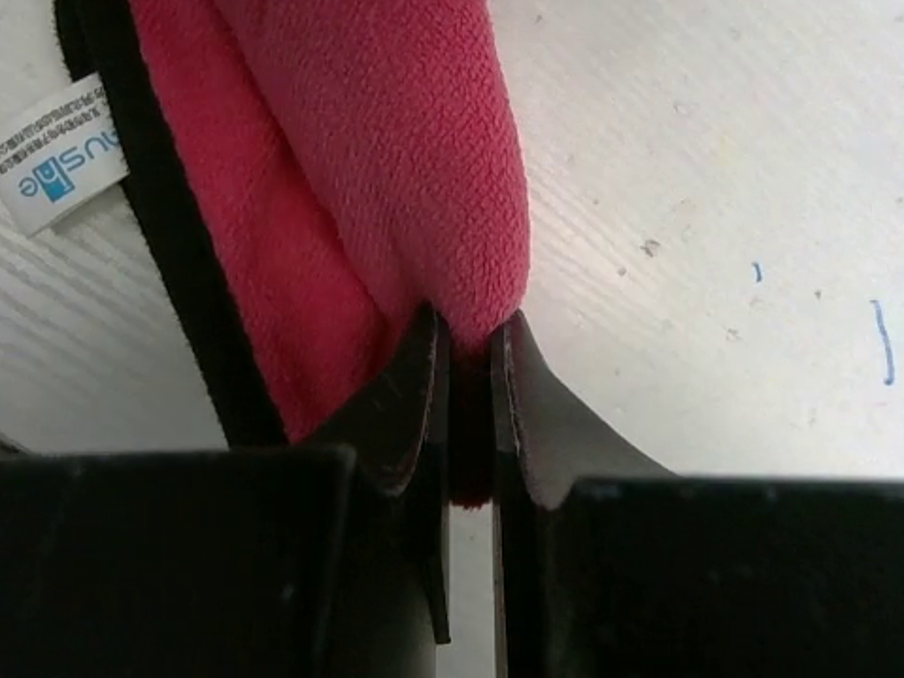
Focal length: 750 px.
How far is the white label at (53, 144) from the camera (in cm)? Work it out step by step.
Actual span ≈ 2.1 cm
Edge pixels: (31, 109), (87, 198)
Apparent span = √((87 - 31)² + (198 - 109)²) = 105 px
Distance from the camera = focal length · actual span / apparent span = 750 · 2.1 / 105 = 15.0 cm
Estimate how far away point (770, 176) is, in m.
0.192
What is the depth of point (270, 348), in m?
0.151
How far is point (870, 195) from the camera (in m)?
0.200
